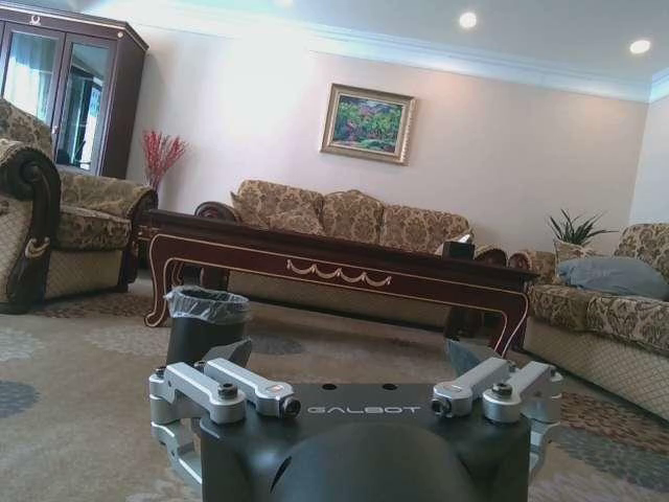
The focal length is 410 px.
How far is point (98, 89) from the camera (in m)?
3.504
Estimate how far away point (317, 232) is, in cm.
327.8
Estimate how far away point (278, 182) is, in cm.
385.9
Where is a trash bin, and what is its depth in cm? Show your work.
Location: (210, 318)
Opposite edges: (172, 325), (245, 324)
Size in the image = sqrt((245 - 172)**2 + (325 - 324)**2) = 73 px
Real size ~ 20.4 cm
Depth = focal length * real size / size in the image = 410 * 20.4 / 73 = 114.6 cm
